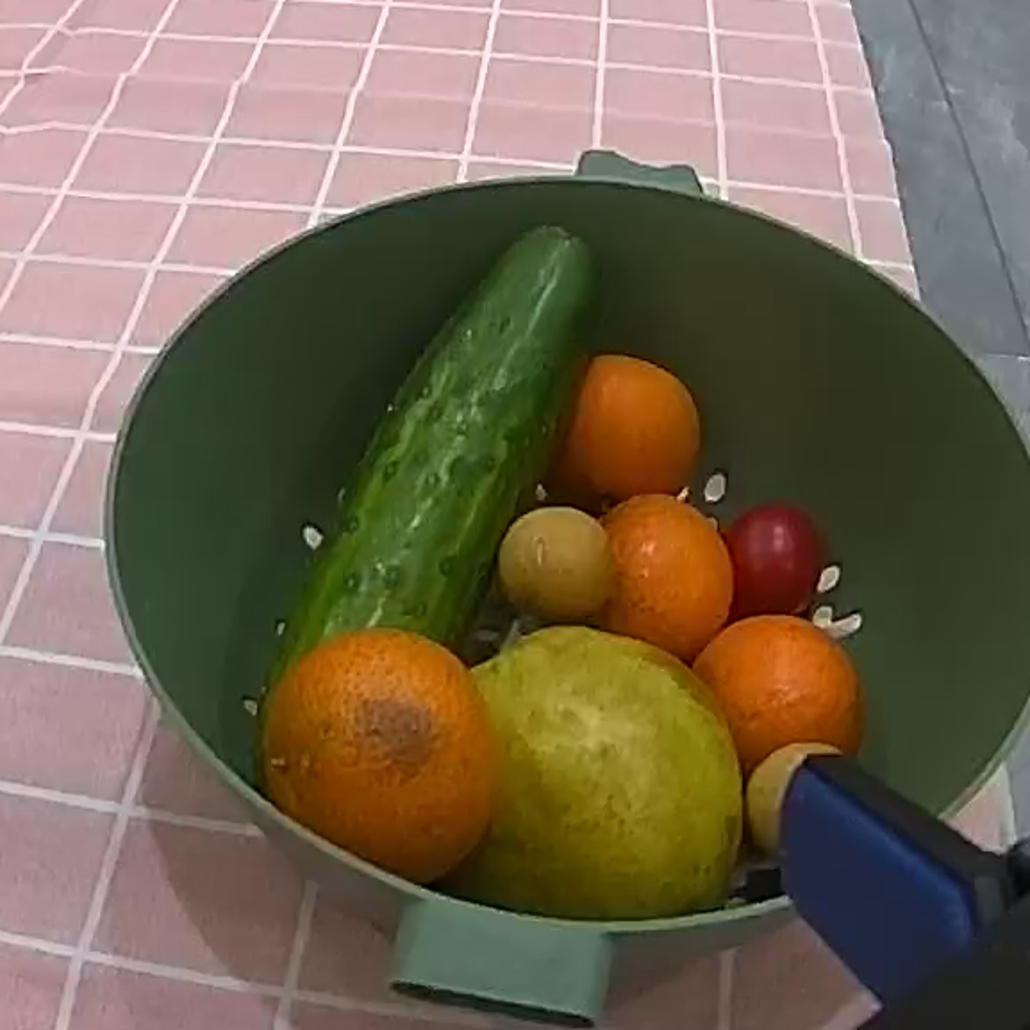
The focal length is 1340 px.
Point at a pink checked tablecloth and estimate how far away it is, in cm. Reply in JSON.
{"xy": [45, 140], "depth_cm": 49.3}
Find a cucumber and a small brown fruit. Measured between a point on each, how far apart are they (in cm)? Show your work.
Cucumber: at (447, 443), depth ≈ 29.3 cm
Small brown fruit: at (557, 563), depth ≈ 28.5 cm
Gap in the image plane ≈ 3.5 cm
Depth gap = 29.3 − 28.5 = 0.8 cm
Distance = √(gap in the image plane² + depth gap²) = √(3.5² + 0.8²) = 3.6 cm
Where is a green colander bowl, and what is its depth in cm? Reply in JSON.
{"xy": [955, 407], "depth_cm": 28.9}
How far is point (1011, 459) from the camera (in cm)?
27.0
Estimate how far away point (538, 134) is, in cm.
49.0
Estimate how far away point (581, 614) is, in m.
0.288
